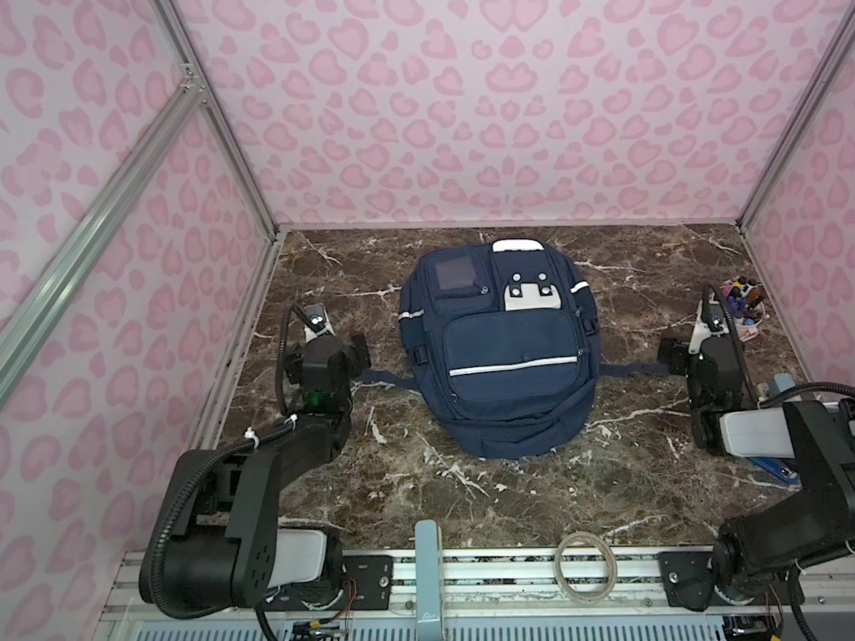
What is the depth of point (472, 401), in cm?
85.6
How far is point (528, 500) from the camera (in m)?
0.829
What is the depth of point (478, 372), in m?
0.868
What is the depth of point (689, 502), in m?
0.824
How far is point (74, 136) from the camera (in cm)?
69.6
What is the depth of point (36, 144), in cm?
64.3
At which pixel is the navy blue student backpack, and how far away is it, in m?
(502, 336), 0.909 m
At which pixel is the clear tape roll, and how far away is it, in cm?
(614, 570), 73.9 cm
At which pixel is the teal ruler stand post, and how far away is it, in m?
(429, 536), 0.741 m
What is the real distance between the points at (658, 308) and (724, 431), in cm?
41.6
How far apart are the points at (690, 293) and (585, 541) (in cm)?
57.3
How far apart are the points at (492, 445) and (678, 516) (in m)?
0.320
